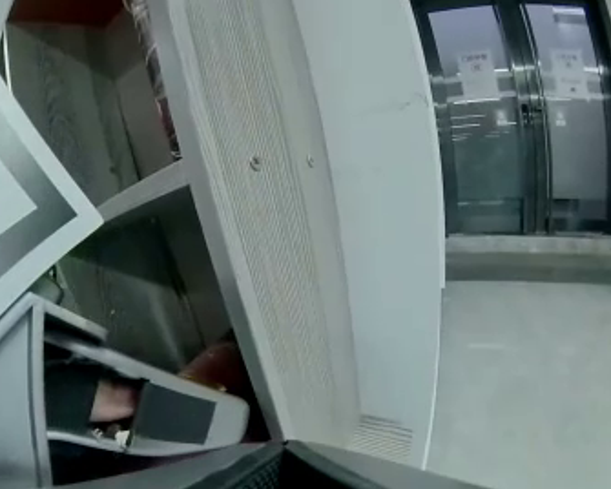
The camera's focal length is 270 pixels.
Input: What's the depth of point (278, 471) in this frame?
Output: About 3 in from the camera.
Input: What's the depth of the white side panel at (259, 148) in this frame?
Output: About 5 in from the camera.
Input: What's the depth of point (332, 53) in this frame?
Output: About 8 in from the camera.
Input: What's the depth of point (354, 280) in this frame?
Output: About 10 in from the camera.
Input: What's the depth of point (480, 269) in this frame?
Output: About 86 in from the camera.
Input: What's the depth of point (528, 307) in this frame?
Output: About 63 in from the camera.
